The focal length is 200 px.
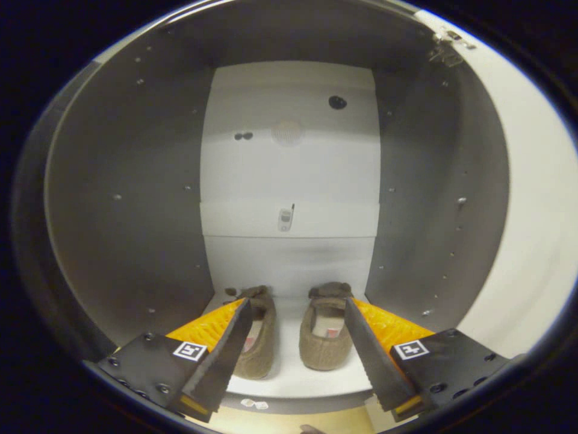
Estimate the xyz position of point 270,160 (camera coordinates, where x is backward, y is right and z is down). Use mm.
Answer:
(-346, -35, -119)

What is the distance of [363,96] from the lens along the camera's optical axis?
0.31m

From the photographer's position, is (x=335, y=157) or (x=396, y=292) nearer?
(x=396, y=292)

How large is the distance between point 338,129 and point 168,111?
0.30 m

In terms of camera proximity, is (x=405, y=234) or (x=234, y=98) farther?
(x=234, y=98)

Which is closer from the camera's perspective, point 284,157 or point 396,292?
point 396,292

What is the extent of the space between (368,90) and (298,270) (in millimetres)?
466

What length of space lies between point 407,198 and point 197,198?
36.3 centimetres

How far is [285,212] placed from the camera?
0.36 meters

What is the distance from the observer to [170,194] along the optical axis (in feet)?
0.85

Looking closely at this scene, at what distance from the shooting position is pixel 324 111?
324 millimetres

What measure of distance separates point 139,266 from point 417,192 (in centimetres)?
37.5

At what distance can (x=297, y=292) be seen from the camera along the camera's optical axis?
0.40 m

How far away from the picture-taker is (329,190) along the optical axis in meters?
0.35

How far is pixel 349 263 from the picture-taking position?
38.1cm

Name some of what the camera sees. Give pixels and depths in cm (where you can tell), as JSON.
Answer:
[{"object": "white back panel", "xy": [290, 174], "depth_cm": 35.1}, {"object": "hinge", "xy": [447, 47]}, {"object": "small white fitting", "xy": [285, 218], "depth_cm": 36.5}, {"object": "cabinet door", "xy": [534, 199]}, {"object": "open shoe cabinet", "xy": [126, 199]}]

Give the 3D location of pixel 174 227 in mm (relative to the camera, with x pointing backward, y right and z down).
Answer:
(-271, -180, 17)

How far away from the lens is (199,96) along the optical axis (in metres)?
0.28
